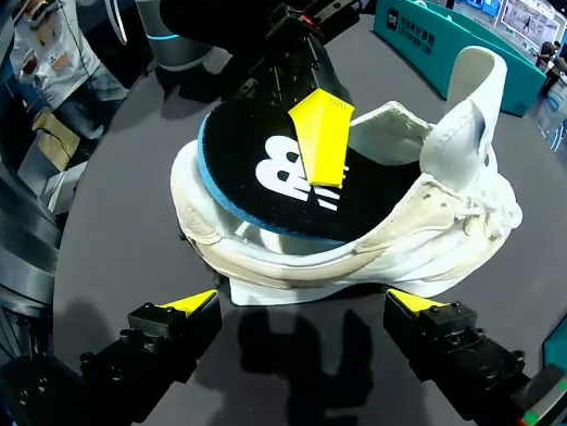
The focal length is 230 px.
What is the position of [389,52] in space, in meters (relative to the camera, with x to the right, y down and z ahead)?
(0.227, -0.360, 0.381)

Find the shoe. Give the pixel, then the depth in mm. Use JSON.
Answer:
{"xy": [449, 217], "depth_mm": 90}

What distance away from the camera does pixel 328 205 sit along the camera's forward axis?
0.097 m

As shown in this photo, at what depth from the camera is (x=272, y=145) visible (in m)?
0.090

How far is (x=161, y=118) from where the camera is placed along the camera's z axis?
301 mm

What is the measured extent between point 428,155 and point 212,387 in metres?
0.210

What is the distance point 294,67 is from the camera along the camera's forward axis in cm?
10.3

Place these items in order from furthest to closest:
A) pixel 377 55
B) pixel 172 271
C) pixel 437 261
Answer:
pixel 377 55 → pixel 172 271 → pixel 437 261

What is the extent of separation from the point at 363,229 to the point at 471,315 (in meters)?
0.064

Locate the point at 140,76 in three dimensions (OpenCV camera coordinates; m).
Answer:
(-0.359, -0.330, 0.411)

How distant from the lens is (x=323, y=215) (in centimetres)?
9.5

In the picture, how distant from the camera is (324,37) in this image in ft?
0.355

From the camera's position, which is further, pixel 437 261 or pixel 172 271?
pixel 172 271

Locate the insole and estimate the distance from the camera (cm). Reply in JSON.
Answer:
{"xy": [266, 178], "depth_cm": 8.6}

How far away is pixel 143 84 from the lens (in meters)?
0.382

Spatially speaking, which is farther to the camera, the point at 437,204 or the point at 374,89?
the point at 374,89

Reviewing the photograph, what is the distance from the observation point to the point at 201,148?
7.8 centimetres

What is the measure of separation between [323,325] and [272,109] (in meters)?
0.152

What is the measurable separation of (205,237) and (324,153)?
0.064 metres
